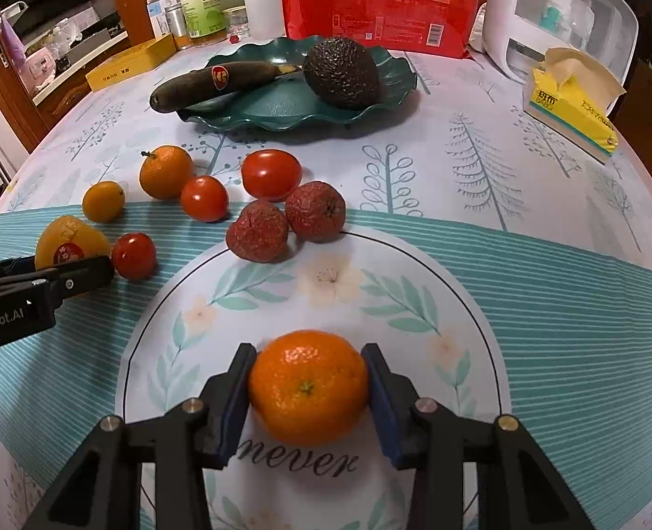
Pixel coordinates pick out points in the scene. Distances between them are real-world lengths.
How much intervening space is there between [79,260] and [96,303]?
41 millimetres

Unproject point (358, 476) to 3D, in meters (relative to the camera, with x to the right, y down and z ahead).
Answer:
(0.015, 0.090, 0.098)

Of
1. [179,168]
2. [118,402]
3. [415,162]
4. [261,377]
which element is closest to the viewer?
[261,377]

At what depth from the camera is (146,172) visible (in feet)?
0.504

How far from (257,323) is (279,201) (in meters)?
0.076

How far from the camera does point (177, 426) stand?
6.0cm

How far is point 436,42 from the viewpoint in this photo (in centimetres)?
31.1

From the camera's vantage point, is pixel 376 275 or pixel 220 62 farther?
pixel 220 62

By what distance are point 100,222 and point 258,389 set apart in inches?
7.04

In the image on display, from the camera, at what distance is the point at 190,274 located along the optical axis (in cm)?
14.7

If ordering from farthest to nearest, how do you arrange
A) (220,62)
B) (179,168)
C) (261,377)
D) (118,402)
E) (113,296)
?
1. (220,62)
2. (179,168)
3. (113,296)
4. (118,402)
5. (261,377)

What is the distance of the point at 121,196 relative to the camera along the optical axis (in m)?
0.164

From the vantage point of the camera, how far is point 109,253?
0.140 m

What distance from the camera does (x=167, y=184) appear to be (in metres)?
0.160

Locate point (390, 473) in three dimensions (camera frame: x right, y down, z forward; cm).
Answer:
(2.9, 8.9, 9.8)

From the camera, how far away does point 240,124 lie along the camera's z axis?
0.178 metres

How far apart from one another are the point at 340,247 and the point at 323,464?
109 millimetres

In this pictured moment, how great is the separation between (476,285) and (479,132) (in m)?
0.164

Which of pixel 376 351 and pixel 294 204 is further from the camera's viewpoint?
pixel 294 204

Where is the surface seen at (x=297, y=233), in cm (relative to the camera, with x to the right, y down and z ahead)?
(-1.4, -1.6, 14.6)

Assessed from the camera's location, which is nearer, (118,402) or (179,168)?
(118,402)

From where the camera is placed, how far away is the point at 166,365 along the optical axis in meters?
0.122

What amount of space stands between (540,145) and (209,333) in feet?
1.104
